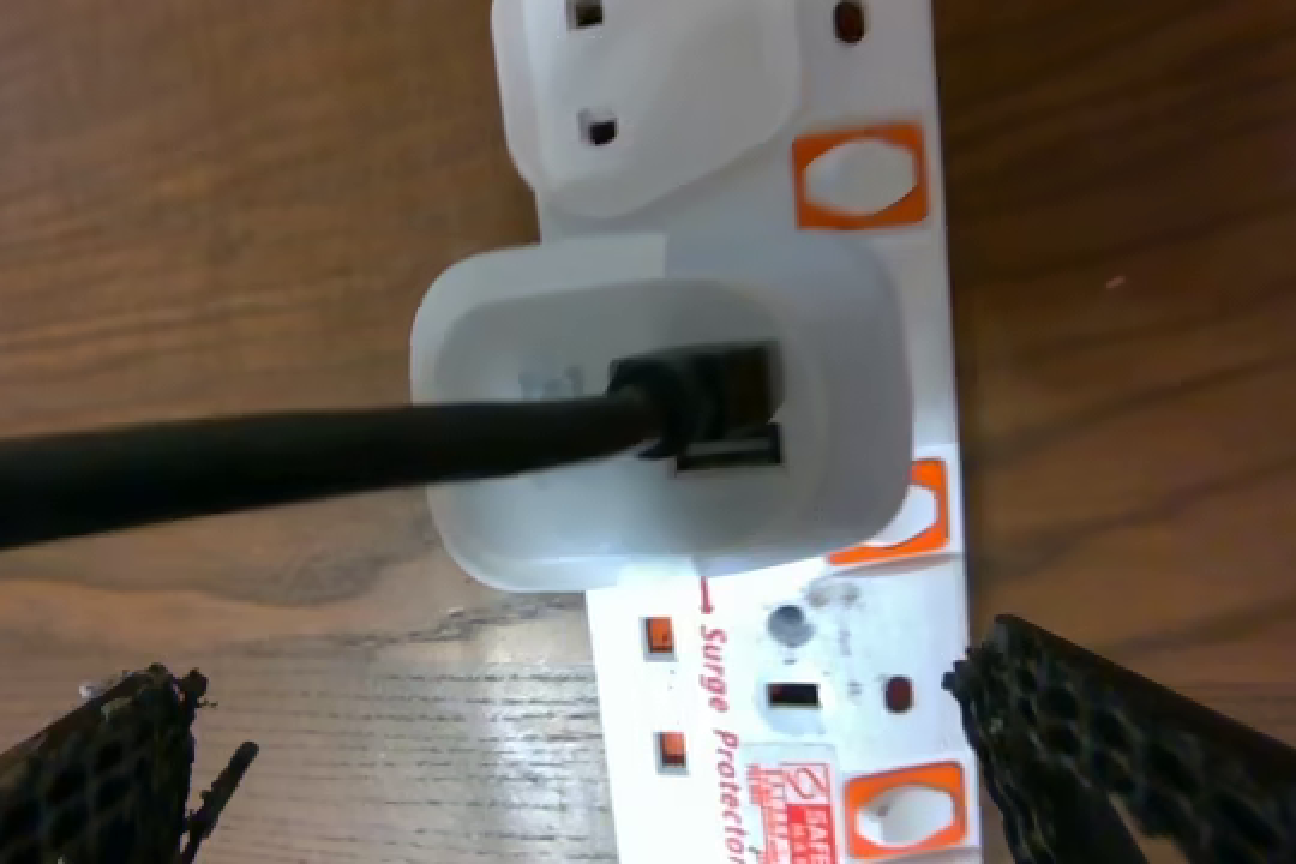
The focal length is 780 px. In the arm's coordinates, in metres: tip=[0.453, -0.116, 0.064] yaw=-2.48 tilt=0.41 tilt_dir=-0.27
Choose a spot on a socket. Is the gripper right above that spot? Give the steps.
Socket: pixel (843, 697)
Where the gripper would land: (616, 596)
Gap right in the image: about 0.040 m
Gap up in the image: about -0.014 m
Image right, in the arm's axes = (cos(yaw), sin(yaw)) = (cos(-2.48), sin(-2.48)) = (-0.789, -0.614)
Image up, in the arm's axes = (-sin(yaw), cos(yaw)) = (0.614, -0.789)
Move = gap right * image right + gap up * image up = 0.040 * (-0.789, -0.614) + (-0.014) * (0.614, -0.789) = (-0.040, -0.014) m
New position = tip + move = (0.453, -0.116) + (-0.040, -0.014) = (0.413, -0.130) m
Length of the move = sqrt((-0.040)^2 + (-0.014)^2) = 0.042 m
Lined up (within 0.02 m)? 0.042 >= 0.02, so no
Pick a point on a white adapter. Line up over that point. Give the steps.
White adapter: pixel (690, 522)
Where the gripper would land: (616, 596)
Gap right in the image: about 0.016 m
Gap up in the image: about 0.022 m
Image right, in the arm's axes = (cos(yaw), sin(yaw)) = (cos(-2.48), sin(-2.48)) = (-0.789, -0.614)
Image up, in the arm's axes = (-sin(yaw), cos(yaw)) = (0.614, -0.789)
Move = gap right * image right + gap up * image up = 0.016 * (-0.789, -0.614) + 0.022 * (0.614, -0.789) = (0.001, -0.027) m
New position = tip + move = (0.453, -0.116) + (0.001, -0.027) = (0.454, -0.143) m
Length of the move = sqrt(0.001^2 + (-0.027)^2) = 0.027 m
Lined up to begin with (within 0.02 m)? 0.027 >= 0.02, so no
